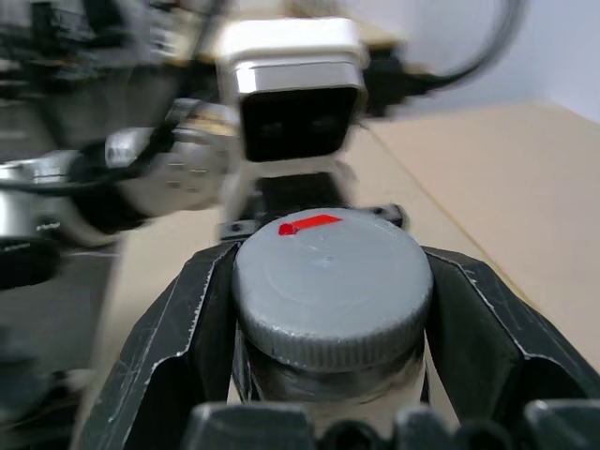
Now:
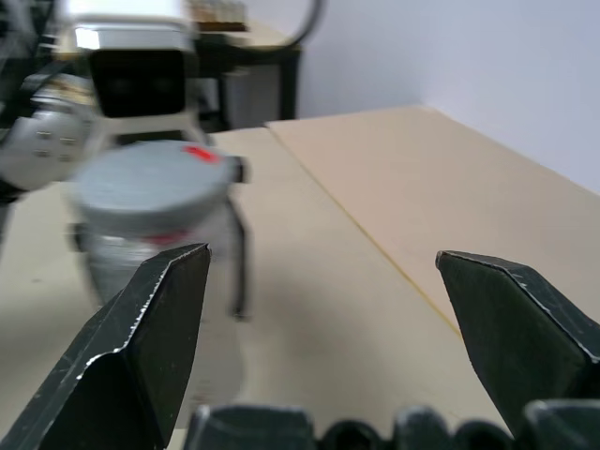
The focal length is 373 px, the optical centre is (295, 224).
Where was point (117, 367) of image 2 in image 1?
on the gripper
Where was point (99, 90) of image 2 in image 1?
[247, 135]
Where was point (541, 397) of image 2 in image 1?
on the gripper
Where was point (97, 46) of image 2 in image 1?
[254, 88]
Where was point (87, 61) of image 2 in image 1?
[239, 105]
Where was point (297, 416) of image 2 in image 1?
on the gripper
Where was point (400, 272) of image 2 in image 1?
hidden
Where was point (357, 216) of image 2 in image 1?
[474, 236]
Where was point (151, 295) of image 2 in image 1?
on the gripper
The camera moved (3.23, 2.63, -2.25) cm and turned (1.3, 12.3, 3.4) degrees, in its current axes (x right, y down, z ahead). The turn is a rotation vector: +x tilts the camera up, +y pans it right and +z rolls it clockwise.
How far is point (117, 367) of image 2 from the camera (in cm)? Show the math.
In image 1: it moves with the camera, so can't triangulate
Estimated depth ≈ 5.7 cm
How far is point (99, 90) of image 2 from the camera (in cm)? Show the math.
In image 1: (247, 135)
Lens distortion: small
Without the rotation = (247, 135) rotated by (-1.3, -12.3, -3.4) degrees = (157, 145)
Shift in x = 157 - 99 = 58 px
Pixels from centre = 157 - 295 = -138 px
Depth = (focal length × move right - pixels from centre × move ahead) / shift = (373 × 3.23 - (-138) × (-2.25)) / 58 = (1204.79 - 310.5) / 58 = 894.29 / 58 = 15.4 cm
